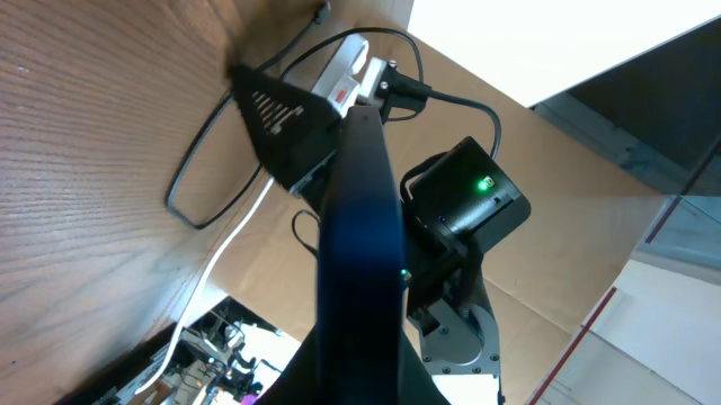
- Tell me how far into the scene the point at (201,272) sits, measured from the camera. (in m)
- 0.575 m
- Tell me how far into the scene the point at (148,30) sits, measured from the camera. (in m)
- 0.183 m
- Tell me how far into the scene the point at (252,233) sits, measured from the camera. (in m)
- 0.757 m
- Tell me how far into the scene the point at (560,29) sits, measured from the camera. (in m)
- 0.585 m
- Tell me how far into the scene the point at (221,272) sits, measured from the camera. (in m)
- 0.720 m
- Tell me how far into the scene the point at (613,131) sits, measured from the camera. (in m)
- 0.954 m
